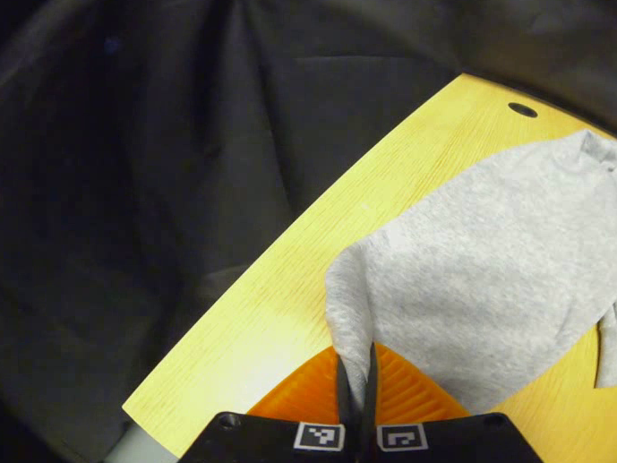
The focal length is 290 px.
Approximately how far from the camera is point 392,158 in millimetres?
258

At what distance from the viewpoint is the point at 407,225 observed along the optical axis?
0.186 metres

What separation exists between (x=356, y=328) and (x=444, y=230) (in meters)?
0.100

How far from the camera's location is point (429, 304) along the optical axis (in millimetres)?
148

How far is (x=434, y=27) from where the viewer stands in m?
0.354

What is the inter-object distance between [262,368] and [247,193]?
0.532 metres

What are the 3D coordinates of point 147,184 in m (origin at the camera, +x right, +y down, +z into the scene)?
(-0.305, -0.096, 0.469)

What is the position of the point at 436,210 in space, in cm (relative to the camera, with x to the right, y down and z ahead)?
(9.3, -1.8, 19.3)

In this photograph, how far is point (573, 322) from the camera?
0.376 ft

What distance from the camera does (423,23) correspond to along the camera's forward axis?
13.99 inches

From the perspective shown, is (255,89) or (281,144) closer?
(255,89)

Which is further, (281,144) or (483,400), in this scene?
(281,144)

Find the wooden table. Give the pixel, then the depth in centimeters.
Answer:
[254, 321], 15.9 centimeters

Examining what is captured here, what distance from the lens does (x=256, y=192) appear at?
64.0 centimetres

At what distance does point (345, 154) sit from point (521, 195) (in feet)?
1.538

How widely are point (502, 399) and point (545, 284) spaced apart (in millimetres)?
92

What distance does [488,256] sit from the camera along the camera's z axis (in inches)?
6.25

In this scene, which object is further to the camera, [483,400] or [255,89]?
[255,89]
